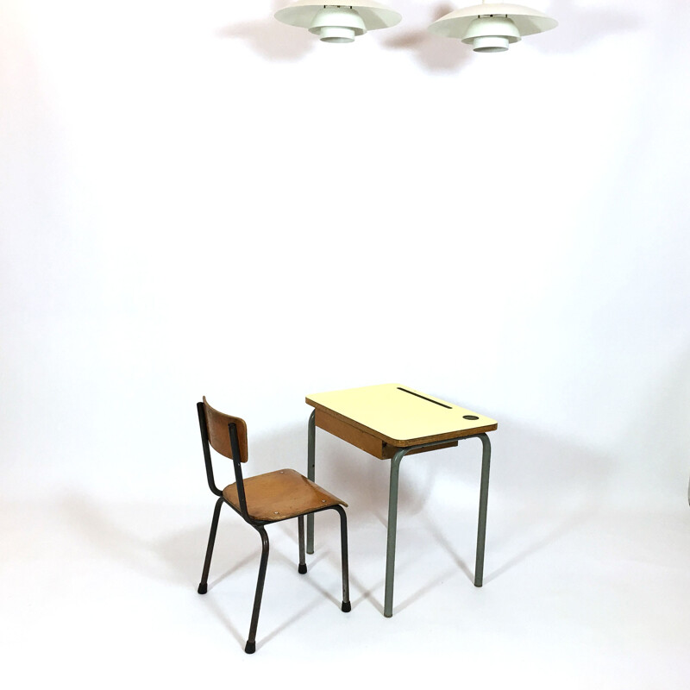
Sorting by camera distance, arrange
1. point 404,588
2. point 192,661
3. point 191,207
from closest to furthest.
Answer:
point 192,661
point 404,588
point 191,207

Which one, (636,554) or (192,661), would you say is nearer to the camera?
(192,661)

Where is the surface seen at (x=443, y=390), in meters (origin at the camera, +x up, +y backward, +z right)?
(-0.20, -3.75, 0.44)

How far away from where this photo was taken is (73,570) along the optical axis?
9.84 feet

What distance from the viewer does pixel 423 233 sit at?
11.9ft

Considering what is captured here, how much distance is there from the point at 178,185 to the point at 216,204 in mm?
174

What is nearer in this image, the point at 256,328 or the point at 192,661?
the point at 192,661

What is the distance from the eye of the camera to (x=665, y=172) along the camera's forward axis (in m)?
3.54

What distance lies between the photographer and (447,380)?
374 centimetres

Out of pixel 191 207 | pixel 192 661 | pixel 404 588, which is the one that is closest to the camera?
pixel 192 661

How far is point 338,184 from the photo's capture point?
3.57 metres

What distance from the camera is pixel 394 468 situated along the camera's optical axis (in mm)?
2605

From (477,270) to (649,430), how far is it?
3.43ft

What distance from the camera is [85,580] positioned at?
2924 millimetres

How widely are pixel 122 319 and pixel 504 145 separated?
178 cm

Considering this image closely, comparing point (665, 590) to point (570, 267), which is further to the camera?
point (570, 267)

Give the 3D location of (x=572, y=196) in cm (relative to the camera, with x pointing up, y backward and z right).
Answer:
(63, -358, 96)

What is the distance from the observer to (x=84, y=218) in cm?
351

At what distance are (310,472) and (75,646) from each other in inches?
40.7

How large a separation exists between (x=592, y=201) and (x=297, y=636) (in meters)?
2.15

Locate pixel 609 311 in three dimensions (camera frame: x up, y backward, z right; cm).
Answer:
(14, -367, 115)

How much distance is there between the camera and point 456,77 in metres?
3.50

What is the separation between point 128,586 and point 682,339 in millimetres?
2485
